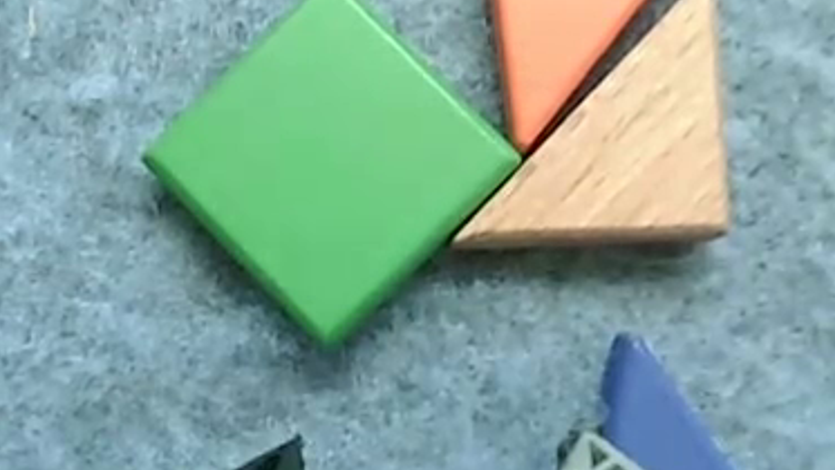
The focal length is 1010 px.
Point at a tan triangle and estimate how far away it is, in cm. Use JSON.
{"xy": [632, 171], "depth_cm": 12.7}
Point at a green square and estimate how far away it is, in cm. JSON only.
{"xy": [330, 160], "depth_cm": 12.8}
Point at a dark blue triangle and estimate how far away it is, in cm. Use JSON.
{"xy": [652, 424], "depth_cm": 12.4}
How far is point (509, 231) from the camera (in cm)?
12.7
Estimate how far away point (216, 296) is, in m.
0.136
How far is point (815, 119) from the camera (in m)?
0.136
